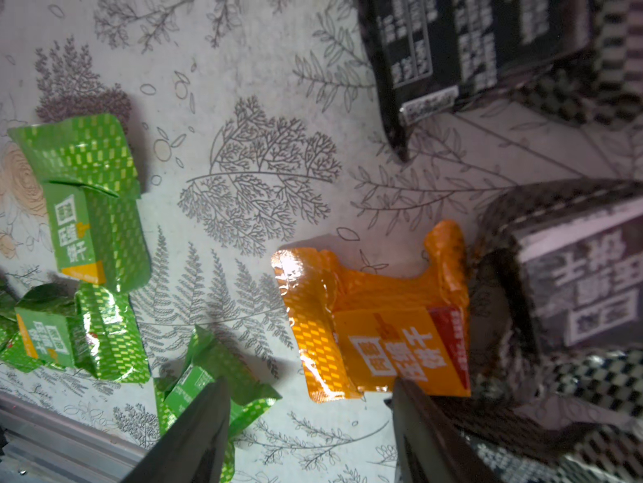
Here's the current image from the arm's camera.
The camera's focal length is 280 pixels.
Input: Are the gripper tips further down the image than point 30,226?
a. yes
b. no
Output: a
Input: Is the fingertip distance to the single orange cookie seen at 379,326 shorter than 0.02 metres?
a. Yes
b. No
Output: b
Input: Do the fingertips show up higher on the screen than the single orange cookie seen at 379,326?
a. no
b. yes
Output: a
